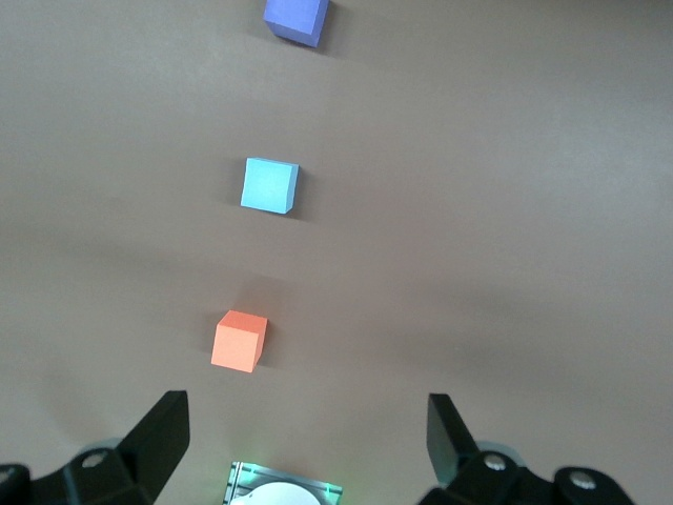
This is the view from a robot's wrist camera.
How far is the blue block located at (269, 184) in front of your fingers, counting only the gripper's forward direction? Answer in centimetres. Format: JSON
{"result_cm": 36.5}
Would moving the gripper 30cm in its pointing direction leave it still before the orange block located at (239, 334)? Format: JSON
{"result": true}
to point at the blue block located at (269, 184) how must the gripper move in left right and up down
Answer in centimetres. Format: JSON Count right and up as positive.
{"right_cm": -7.3, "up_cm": 10.6}
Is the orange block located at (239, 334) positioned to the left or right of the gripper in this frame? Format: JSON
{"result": "left"}
